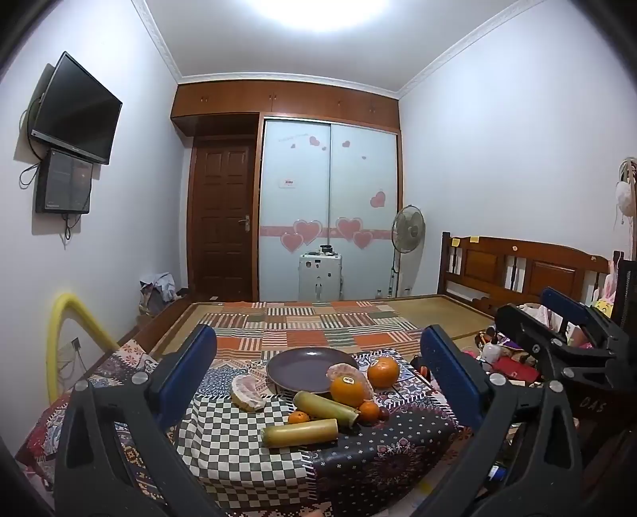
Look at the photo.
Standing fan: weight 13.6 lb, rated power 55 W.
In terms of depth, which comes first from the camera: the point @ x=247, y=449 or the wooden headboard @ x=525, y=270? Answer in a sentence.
That's the point @ x=247, y=449.
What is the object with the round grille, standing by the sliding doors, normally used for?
Blowing air to cool people
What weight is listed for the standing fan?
13.6 lb
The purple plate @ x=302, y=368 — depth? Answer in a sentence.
I'd estimate 0.50 m.
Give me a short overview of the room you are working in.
This is a bedroom with white walls, a dark wooden door and sliding doors decorated with pink hearts. In front of you, patterned cloths are spread out with a dark round plate, some orange fruit and two greenish-yellow cylinders on them. A screen is mounted on the left wall, and a wooden headboard stands on the right.
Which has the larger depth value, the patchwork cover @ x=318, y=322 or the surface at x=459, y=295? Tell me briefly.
the surface at x=459, y=295
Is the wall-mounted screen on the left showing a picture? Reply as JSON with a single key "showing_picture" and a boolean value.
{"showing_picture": false}
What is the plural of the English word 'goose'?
Geese
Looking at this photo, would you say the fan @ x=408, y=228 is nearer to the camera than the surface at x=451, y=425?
no
